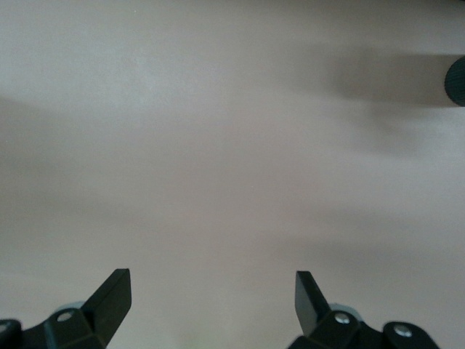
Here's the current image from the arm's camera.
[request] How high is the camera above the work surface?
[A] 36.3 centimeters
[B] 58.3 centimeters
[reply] B
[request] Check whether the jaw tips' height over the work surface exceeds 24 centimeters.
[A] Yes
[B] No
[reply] A
